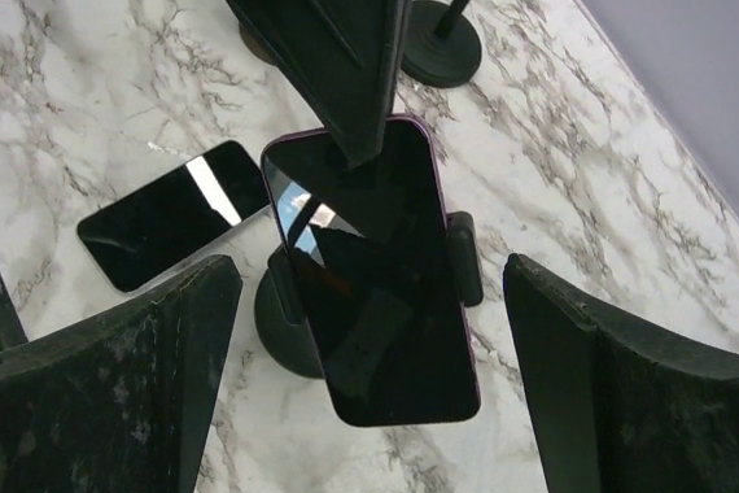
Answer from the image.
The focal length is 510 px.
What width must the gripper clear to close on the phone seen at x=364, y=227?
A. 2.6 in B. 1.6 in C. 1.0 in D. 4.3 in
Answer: A
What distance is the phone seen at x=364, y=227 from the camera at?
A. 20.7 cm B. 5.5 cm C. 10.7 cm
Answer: A
